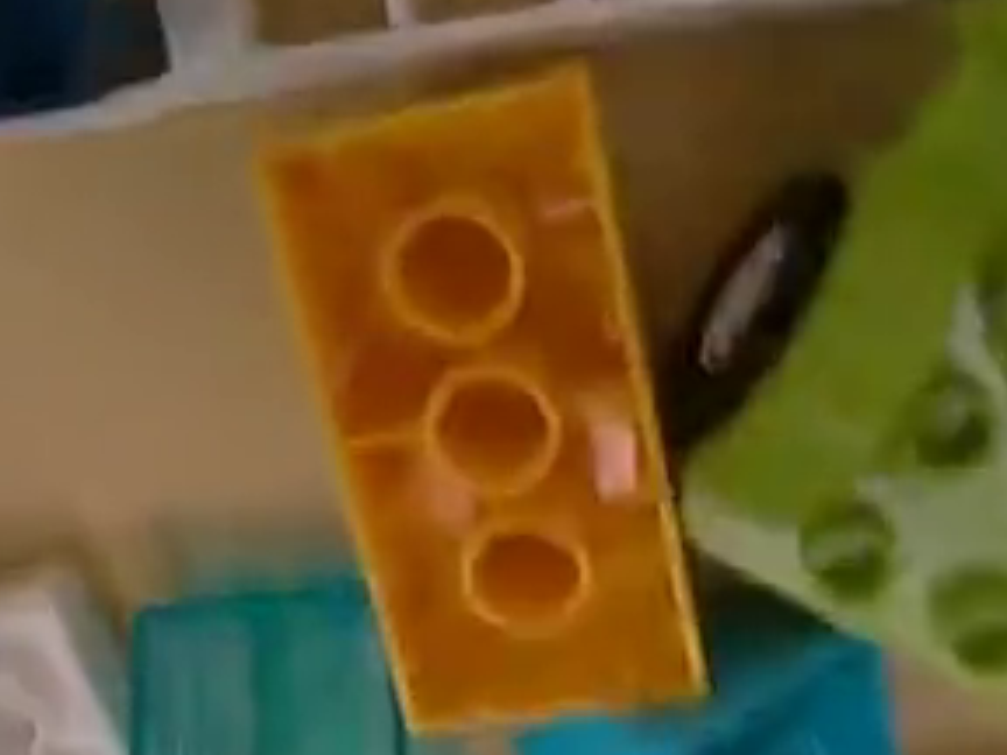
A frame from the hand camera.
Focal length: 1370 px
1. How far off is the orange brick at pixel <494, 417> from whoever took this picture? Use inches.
5.3 in
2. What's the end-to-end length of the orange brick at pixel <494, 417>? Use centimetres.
6.5 cm
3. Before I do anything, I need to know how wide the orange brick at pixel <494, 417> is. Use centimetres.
3.2 cm
